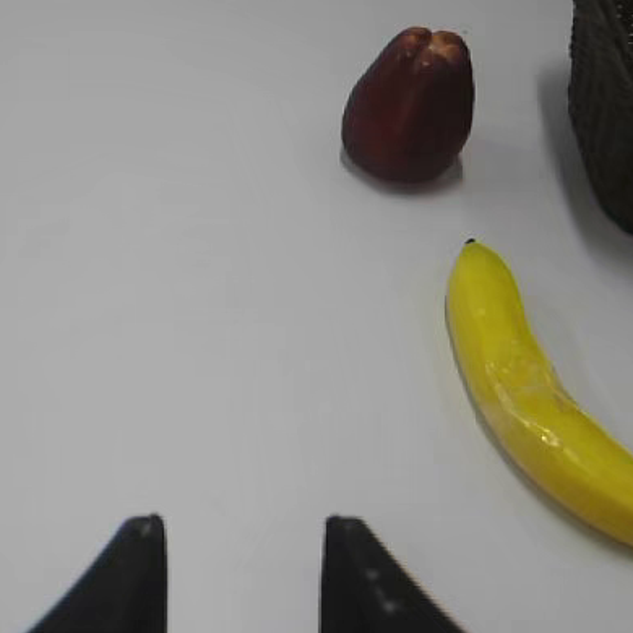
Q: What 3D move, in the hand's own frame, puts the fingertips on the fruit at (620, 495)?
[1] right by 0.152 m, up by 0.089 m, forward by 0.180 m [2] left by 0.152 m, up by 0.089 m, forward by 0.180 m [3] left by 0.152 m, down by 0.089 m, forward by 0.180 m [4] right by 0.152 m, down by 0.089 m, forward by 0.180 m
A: [4] right by 0.152 m, down by 0.089 m, forward by 0.180 m
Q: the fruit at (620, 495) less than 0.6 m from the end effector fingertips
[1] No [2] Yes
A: [2] Yes
